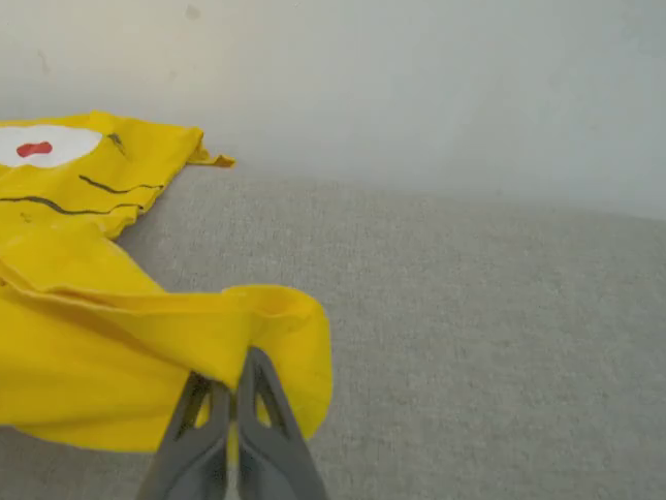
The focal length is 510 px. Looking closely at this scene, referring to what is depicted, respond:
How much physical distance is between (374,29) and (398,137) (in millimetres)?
96

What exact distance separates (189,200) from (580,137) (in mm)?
342

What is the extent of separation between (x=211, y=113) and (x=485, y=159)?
0.242 meters

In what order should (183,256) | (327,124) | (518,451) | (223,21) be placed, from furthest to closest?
(327,124) > (223,21) > (183,256) > (518,451)

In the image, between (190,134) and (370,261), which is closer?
(370,261)

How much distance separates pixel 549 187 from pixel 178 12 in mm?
356

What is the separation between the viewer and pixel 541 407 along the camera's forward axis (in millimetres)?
240

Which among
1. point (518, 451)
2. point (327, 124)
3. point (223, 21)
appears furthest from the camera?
point (327, 124)

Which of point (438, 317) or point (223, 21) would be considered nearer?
point (438, 317)

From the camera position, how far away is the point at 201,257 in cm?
26.7

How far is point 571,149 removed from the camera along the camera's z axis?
0.483 meters

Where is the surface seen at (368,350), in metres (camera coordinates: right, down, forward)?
(0.016, 0.047, 0.242)

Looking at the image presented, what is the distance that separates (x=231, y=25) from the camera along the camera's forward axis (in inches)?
14.94

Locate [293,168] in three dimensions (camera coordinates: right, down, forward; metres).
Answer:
(-0.037, -0.073, 0.474)

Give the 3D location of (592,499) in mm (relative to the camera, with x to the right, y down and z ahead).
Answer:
(101, 98, 211)

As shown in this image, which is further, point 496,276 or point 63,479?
point 496,276

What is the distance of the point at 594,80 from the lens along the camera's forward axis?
1.440 ft

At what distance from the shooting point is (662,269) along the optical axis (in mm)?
343

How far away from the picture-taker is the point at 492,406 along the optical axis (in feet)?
0.768

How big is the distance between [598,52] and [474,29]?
0.314 ft

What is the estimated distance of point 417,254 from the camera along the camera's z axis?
307 mm

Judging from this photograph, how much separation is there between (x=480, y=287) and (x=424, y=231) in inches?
1.97

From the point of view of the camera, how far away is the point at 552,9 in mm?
397
